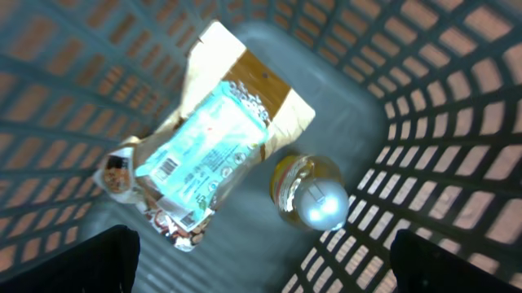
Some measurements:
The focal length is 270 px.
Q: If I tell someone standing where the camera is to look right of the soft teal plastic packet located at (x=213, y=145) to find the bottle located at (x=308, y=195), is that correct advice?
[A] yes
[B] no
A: A
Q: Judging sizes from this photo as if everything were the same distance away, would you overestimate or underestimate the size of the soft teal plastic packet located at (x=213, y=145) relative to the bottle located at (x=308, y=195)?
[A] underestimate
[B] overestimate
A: A
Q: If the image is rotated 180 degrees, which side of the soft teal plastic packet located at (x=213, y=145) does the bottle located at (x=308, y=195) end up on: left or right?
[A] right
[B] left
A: B
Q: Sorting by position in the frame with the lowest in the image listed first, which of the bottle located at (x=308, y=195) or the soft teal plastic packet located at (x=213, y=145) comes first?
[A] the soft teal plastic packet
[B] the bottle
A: B
